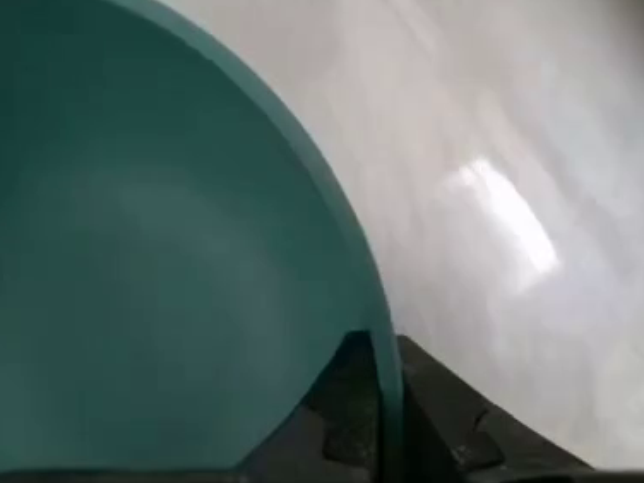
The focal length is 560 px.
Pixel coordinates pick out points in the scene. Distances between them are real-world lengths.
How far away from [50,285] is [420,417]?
102 millimetres

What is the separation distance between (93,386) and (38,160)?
0.06m

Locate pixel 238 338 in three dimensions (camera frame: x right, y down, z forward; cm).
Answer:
(-2.0, 2.3, 13.0)

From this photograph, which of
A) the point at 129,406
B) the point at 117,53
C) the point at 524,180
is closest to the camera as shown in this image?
the point at 117,53

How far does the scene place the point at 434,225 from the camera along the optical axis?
0.666 ft

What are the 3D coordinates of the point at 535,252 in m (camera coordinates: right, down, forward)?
(0.075, 0.004, 0.194)

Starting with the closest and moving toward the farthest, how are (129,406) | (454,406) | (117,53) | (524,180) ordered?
(454,406)
(117,53)
(129,406)
(524,180)

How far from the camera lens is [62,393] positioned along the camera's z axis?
0.14 m

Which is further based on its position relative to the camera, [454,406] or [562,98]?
[562,98]

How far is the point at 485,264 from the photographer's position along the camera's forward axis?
0.20m

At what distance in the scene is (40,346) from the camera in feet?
0.45

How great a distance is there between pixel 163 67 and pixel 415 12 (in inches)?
5.27

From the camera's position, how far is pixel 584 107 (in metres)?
0.20

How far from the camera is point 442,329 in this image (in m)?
0.20

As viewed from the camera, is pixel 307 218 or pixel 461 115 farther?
pixel 461 115

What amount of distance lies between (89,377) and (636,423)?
0.17 meters

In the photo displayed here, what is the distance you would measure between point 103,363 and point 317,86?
0.443ft

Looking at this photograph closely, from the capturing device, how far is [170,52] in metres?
0.11

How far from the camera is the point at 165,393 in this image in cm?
13.3

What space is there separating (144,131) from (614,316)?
16.0 centimetres

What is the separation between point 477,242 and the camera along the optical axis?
0.653 feet

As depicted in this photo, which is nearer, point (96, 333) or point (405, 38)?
point (96, 333)

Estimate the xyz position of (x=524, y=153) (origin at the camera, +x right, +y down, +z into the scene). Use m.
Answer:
(0.073, -0.032, 0.201)
